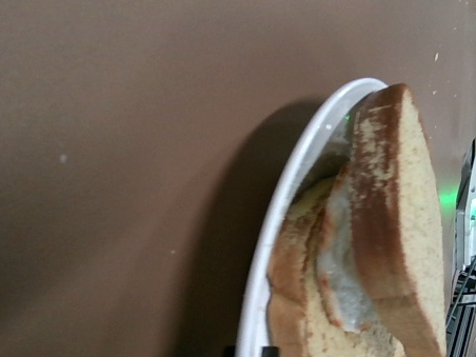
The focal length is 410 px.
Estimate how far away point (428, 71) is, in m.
0.403
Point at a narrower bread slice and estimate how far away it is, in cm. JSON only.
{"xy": [397, 243], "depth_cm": 13.9}
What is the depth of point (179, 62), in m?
0.125
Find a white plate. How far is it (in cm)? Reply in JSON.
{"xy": [320, 153], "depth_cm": 17.1}
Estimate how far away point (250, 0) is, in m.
0.150
